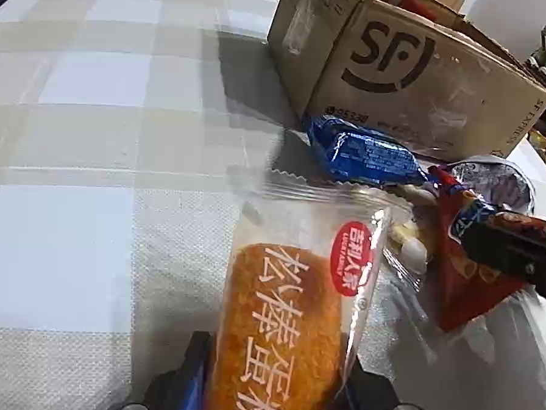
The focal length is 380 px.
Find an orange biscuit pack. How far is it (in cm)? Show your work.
Location: (306, 249)
Opposite edges: (218, 337), (345, 376)
Size in pixels = sqrt((345 - 218)^2 + (376 - 337)^2) = 133 px
True size ≈ 3.6 cm
Depth = focal length * true size / size in pixels = 380 * 3.6 / 133 = 10.3 cm
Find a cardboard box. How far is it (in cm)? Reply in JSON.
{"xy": [445, 89], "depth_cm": 22.9}
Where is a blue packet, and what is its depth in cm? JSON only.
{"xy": [354, 153], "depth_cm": 19.9}
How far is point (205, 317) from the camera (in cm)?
15.0
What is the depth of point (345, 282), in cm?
10.4
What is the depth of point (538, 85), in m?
0.229
